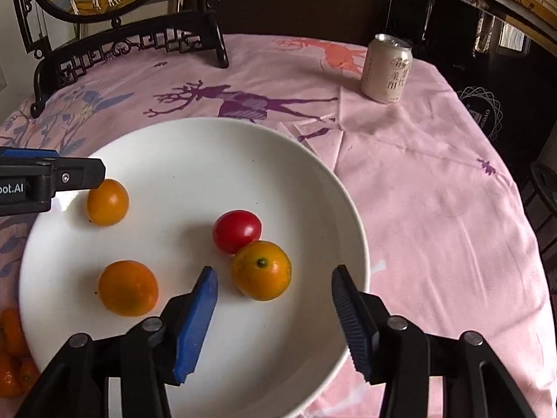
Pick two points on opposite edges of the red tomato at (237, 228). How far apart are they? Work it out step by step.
Real span: about 3.3 cm
Endpoints: (214, 243), (257, 216)
Span in the image = sqrt((257 - 214)^2 + (243 - 216)^2) = 51 px
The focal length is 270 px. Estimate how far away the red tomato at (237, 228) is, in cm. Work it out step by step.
Distance = focal length * real span / span in the image = 270 * 3.3 / 51 = 17.5 cm
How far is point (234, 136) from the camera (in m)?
0.233
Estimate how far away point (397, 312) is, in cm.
16.3
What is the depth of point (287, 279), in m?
0.148
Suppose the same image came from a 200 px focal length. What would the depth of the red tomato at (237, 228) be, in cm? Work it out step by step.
Distance = focal length * real span / span in the image = 200 * 3.3 / 51 = 12.9 cm
